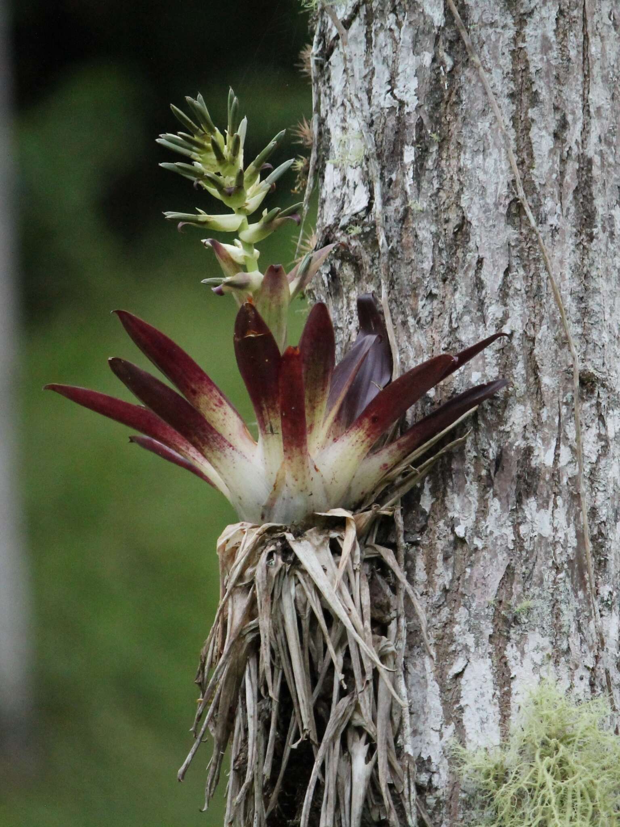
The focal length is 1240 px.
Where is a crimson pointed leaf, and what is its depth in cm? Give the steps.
Position in the image: (261, 379)
Edges: (246, 303), (271, 483)
Size in pixels = √((271 - 246)² + (483 - 303)²) = 182 px
Real size ≈ 17.4 cm
Distance from the camera = focal length × real size / size in pixels = 1240 × 17.4 / 182 = 118.5 cm
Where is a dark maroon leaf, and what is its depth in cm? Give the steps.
Position in the image: (128, 416)
Edges: (47, 385), (201, 456)
Size in pixels = √((201 - 47)² + (456 - 385)²) = 170 px
Real size ≈ 17.6 cm
Distance from the camera = focal length × real size / size in pixels = 1240 × 17.6 / 170 = 128.4 cm
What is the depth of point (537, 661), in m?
1.207
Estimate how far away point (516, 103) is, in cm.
126.2
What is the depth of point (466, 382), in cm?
125.2
